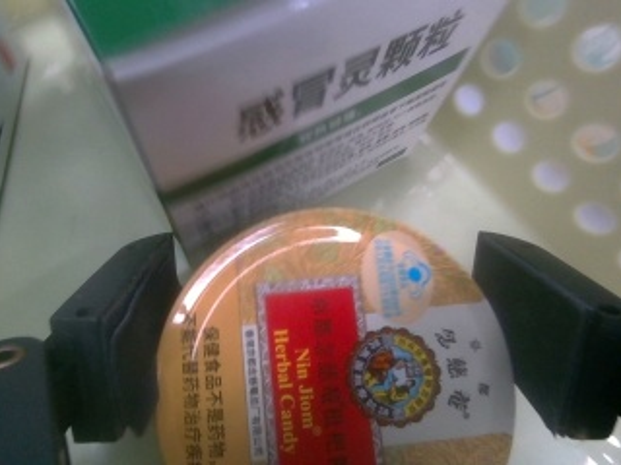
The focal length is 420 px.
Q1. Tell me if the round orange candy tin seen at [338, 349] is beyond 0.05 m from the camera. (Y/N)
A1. Y.

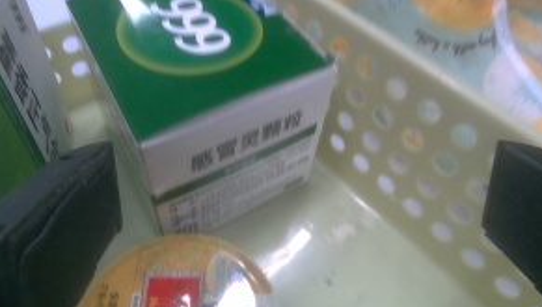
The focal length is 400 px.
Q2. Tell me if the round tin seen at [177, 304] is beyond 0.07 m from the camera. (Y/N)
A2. Y.

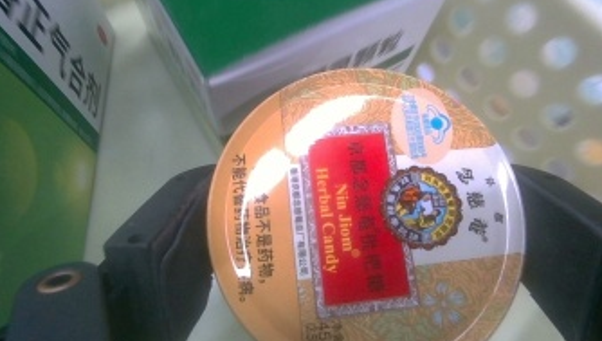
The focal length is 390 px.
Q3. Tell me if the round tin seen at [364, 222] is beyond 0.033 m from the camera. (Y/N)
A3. Y.

